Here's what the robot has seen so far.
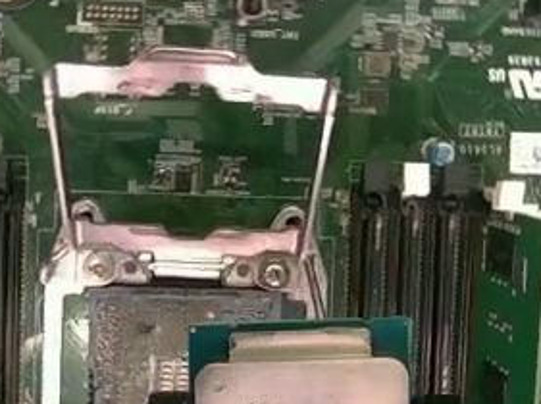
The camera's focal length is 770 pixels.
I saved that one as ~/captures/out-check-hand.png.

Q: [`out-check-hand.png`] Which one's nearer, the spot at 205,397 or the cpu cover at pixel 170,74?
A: the spot at 205,397
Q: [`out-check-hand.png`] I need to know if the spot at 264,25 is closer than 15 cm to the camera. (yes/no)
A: no
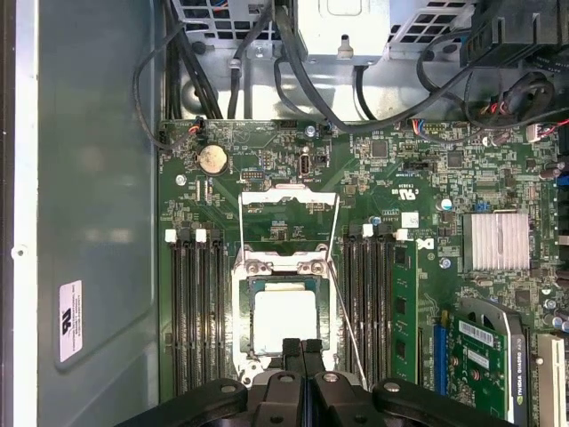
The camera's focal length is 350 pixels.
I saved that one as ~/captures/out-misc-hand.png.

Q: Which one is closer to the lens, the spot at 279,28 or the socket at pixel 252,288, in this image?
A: the spot at 279,28
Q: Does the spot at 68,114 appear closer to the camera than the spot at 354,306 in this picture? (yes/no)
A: yes
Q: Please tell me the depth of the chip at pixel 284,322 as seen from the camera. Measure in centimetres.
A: 24.9 cm
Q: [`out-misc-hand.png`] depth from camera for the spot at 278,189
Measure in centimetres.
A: 25.6 cm
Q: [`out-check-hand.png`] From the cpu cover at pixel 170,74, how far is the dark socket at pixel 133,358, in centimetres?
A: 7.6 cm
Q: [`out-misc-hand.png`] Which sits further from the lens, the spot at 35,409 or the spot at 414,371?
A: the spot at 414,371
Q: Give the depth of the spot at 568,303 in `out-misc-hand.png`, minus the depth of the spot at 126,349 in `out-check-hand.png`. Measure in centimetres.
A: 6.2 cm
